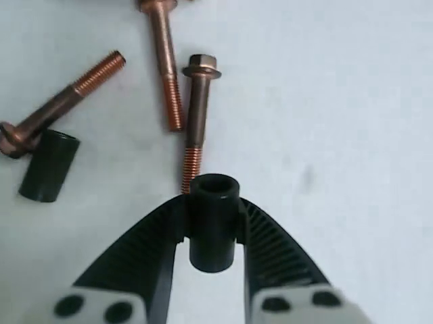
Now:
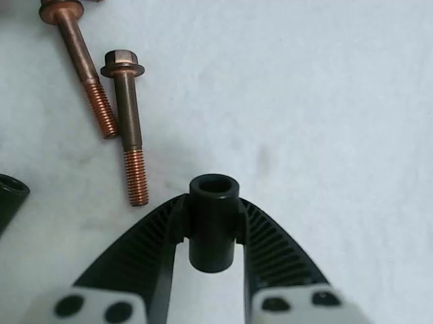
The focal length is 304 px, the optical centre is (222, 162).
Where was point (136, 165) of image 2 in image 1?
[194, 162]
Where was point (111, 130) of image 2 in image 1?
[178, 125]
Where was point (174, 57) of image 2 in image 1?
[248, 69]
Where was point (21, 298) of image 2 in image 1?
[61, 261]
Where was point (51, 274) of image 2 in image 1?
[93, 244]
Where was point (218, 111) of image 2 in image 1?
[276, 129]
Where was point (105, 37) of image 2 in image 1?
[188, 36]
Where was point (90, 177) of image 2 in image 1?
[147, 164]
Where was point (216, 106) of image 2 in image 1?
[276, 124]
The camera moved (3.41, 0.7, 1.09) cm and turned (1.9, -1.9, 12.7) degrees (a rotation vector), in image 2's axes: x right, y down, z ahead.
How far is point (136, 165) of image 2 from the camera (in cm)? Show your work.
Same point in image 1: (194, 162)
Lens distortion: small
Without the rotation = (194, 162) rotated by (-1.9, 1.9, -12.7) degrees = (206, 177)
Shift in x = 206 - 136 = 70 px
Pixels from centre = 206 - 222 = -16 px
Depth = (focal length * move right - pixels from centre * move ahead) / shift = (304 * 3.41 - (-16) * 1.09) / 70 = (1036.64 - (-17.44)) / 70 = 1054.08 / 70 = 15.1 cm
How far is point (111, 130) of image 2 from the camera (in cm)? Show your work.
Same point in image 1: (178, 125)
Lens distortion: small
Without the rotation = (178, 125) rotated by (-1.9, 1.9, -12.7) degrees = (182, 145)
Shift in x = 182 - 111 = 71 px
Pixels from centre = 182 - 222 = -40 px
Depth = (focal length * move right - pixels from centre * move ahead) / shift = (304 * 3.41 - (-40) * 1.09) / 71 = (1036.64 - (-43.6)) / 71 = 1080.24 / 71 = 15.2 cm
